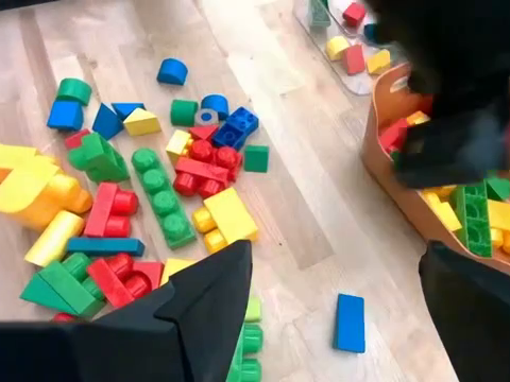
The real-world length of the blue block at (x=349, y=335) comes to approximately 57 mm.
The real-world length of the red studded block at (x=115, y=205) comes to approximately 56 mm.
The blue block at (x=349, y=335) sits 359 mm from the camera.
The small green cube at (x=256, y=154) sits 449 mm from the camera.
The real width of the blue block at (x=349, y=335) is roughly 30 mm.
